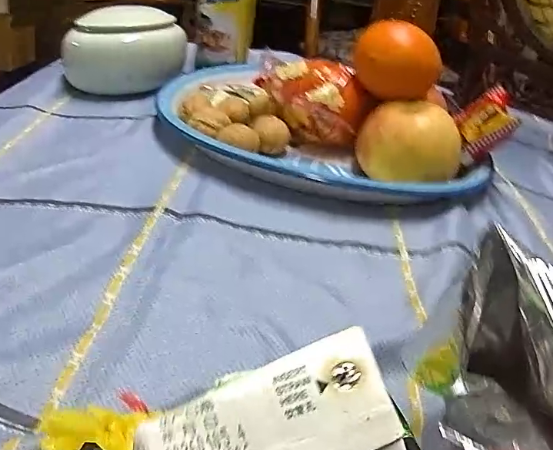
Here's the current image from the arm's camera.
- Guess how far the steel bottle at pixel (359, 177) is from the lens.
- No steel bottle visible.
- Do you have the blue striped table in sight? Write 1 for yes and 0 for no.
- 1
